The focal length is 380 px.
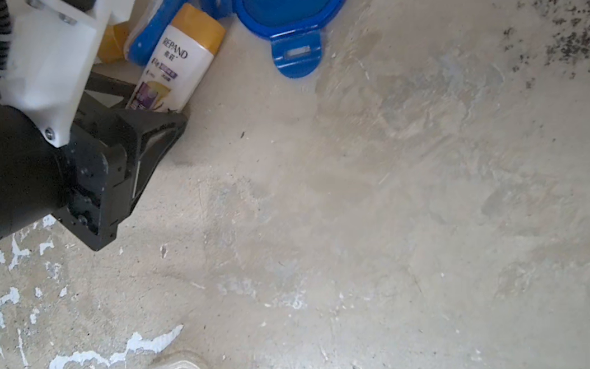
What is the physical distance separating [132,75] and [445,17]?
223mm

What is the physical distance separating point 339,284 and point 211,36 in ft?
0.58

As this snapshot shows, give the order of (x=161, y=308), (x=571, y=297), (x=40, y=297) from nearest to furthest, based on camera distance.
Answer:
(x=571, y=297) → (x=161, y=308) → (x=40, y=297)

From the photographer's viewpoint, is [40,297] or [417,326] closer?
[417,326]

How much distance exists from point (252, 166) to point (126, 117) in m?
0.09

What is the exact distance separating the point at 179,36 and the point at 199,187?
99 mm

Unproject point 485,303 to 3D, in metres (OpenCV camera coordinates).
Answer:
(0.110, 0.066, 0.238)

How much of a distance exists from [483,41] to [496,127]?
49mm

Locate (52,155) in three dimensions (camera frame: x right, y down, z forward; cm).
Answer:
(-12.1, -1.3, 17.4)

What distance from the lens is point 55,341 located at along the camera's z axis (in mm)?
293

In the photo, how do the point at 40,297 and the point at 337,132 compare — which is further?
the point at 40,297

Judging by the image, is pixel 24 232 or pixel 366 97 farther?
pixel 24 232

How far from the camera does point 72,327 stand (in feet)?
0.95

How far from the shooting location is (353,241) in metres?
0.25

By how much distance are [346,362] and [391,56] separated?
18.6cm

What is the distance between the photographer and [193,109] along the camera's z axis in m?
0.28

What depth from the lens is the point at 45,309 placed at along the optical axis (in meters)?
0.30

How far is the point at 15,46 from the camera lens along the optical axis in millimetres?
150

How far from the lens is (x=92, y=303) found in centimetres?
28.7

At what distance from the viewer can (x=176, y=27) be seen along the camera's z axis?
0.25m

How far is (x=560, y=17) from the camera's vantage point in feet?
0.77

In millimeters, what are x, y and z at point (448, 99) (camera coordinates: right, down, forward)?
(91, -48, 244)

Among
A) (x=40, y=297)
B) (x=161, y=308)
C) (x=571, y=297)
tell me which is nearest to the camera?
(x=571, y=297)
